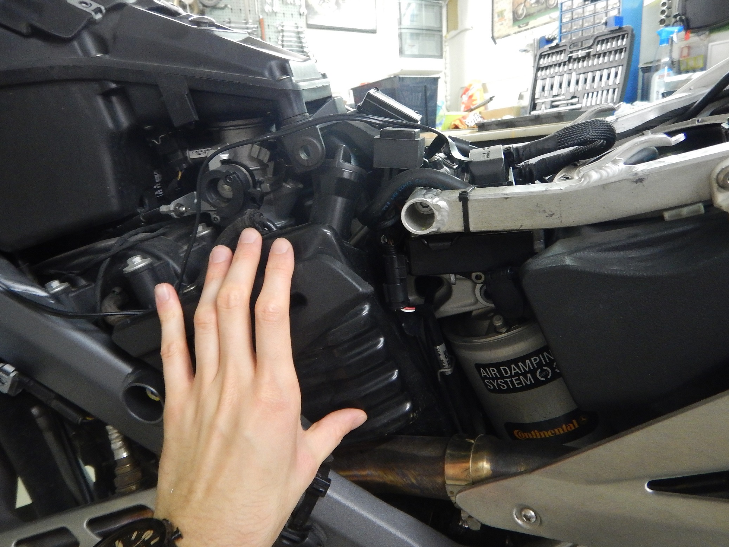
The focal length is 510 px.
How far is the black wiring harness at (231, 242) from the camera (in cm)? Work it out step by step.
Endpoints: (194, 283), (272, 221)
Actual size ≈ 8.5 cm
Apparent size = √((272 - 194)² + (283 - 221)²) = 100 px
Depth = focal length × actual size / apparent size = 510 × 8.5 / 100 = 43.4 cm
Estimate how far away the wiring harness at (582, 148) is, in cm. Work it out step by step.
Endpoints: (513, 169), (615, 130)
Actual size ≈ 9.8 cm
Apparent size = √((615 - 513)² + (169 - 130)²) = 109 px
Depth = focal length × actual size / apparent size = 510 × 9.8 / 109 = 45.9 cm
